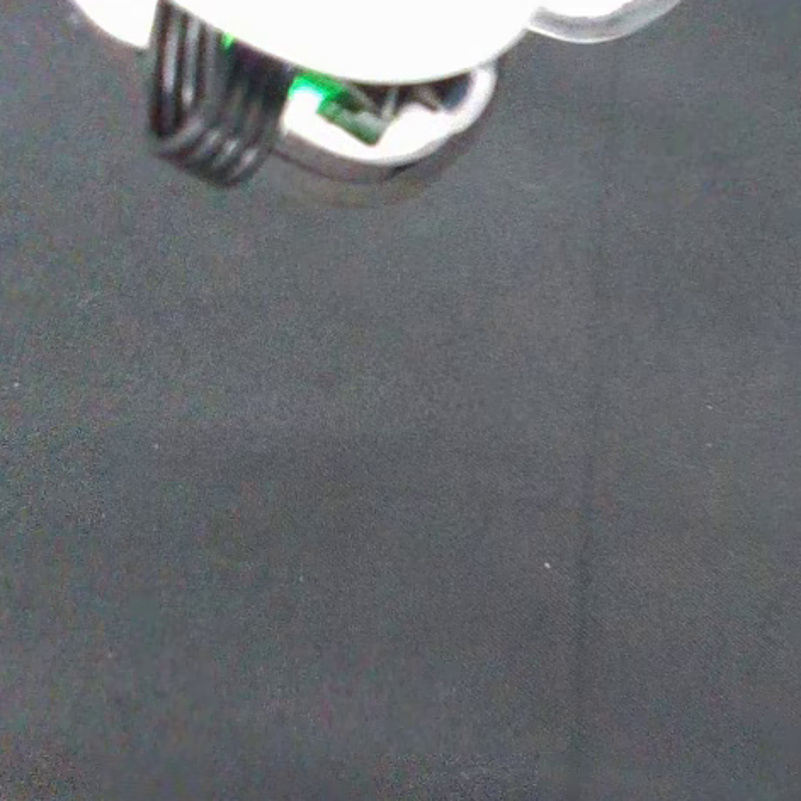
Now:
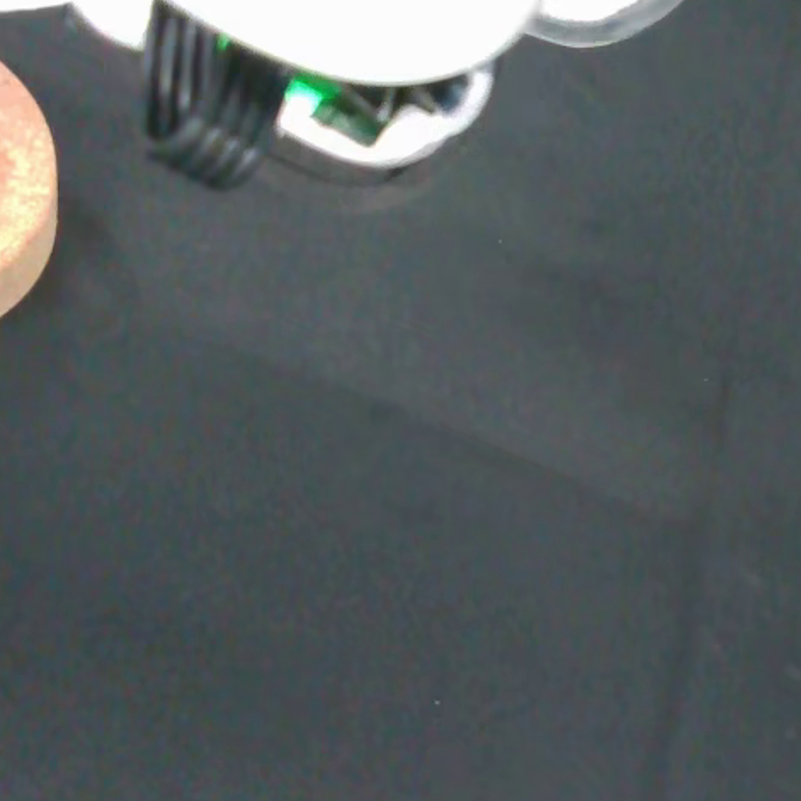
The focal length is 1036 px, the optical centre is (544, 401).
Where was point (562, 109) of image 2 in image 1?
[269, 241]
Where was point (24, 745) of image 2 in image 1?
out of view
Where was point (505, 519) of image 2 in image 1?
out of view
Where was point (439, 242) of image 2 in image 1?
[73, 487]
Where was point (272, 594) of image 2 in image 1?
out of view
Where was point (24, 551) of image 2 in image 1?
out of view
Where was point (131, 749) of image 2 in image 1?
out of view
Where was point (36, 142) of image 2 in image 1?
out of view
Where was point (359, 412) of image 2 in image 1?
out of view
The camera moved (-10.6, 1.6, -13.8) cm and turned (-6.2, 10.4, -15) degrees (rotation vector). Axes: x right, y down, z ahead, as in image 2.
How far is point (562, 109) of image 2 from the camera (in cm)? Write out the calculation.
Match in image 1: (269, 241)
Lens distortion: small
Without the rotation = (269, 241) rotated by (6.2, -10.4, 15) degrees = (119, 12)
Disparity in x = 119 - 562 = -443 px
Pixels from centre = 119 - 544 = -425 px
Depth = (focal length * move right - pixels from centre * move ahead) / disparity = (1036 * (-10.6) - (-425) * (-13.8)) / (-443) = (-10981.6 - 5865) / (-443) = -16846.6 / (-443) = 38.0 cm
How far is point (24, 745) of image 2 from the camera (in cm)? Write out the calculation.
Match in image 1: out of view, so can't triangulate
Estimated depth ~ 25.5 cm
